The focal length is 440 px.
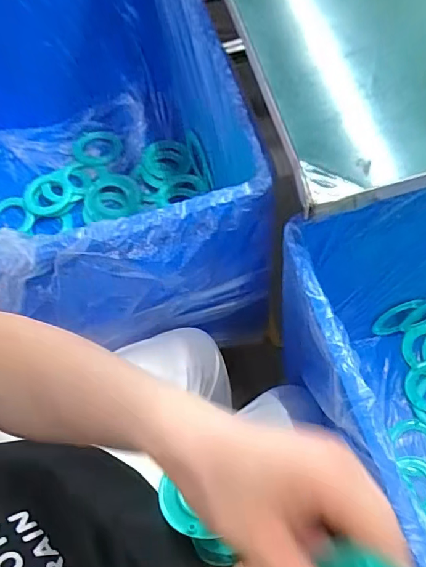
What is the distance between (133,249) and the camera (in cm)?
56.7

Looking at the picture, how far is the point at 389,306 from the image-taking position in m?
0.77

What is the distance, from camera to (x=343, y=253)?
0.62 meters

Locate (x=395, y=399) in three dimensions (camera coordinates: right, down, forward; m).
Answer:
(0.346, 0.221, 0.770)

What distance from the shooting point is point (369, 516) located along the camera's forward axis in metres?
0.16

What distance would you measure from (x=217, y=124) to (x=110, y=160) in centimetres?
32.1

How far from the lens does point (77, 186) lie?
109.4 cm

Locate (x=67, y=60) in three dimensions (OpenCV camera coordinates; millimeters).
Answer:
(-270, -384, 1115)

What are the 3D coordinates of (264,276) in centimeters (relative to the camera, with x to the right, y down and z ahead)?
(8.8, 0.7, 74.2)

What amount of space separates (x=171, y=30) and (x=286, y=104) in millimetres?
446

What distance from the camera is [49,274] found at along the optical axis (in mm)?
585

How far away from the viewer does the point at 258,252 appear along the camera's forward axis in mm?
683

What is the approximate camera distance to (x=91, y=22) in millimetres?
1080

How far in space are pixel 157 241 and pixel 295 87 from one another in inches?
8.70

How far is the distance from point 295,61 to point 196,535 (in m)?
0.51

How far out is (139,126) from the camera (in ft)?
3.78
